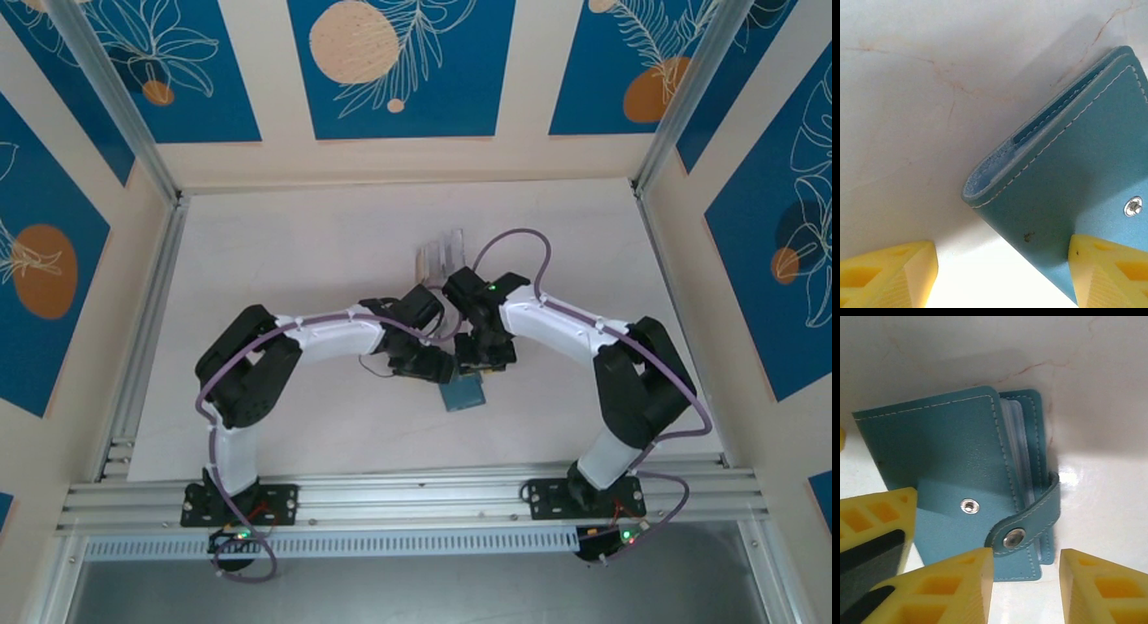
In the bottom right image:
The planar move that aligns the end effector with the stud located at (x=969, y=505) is 2.7 centimeters to the left and 0.4 centimeters up.
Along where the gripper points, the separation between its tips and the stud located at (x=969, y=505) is 3.0 centimeters.
